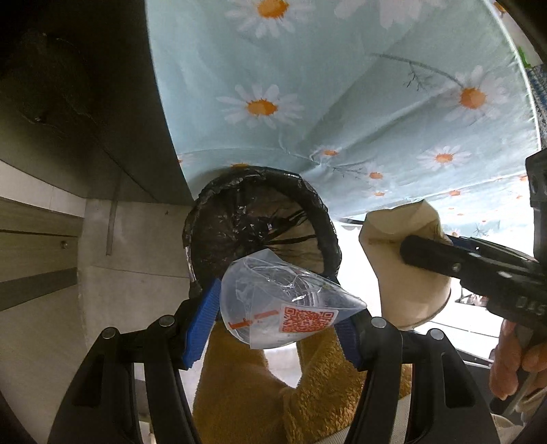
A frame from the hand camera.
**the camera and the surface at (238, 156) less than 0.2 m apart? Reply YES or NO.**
NO.

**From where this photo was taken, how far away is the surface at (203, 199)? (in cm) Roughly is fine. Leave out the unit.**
28

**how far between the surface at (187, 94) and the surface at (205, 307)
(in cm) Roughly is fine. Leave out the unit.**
13

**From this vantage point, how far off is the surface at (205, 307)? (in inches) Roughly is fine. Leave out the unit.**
3

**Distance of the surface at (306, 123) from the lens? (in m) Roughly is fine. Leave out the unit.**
0.16

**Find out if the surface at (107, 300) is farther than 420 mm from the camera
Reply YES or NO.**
YES.

